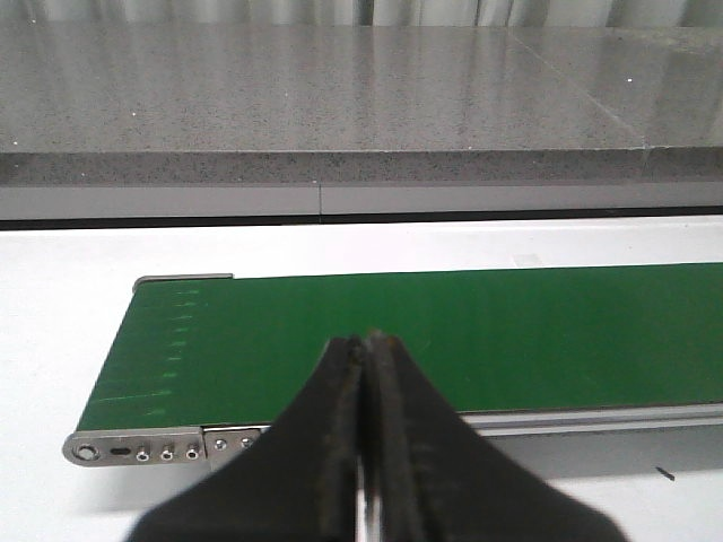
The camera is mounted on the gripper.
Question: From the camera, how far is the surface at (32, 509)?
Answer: 36.3 cm.

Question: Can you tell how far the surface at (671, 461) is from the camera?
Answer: 40.1 cm.

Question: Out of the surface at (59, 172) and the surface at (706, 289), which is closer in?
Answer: The surface at (706, 289).

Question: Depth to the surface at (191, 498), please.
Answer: 6.2 cm.

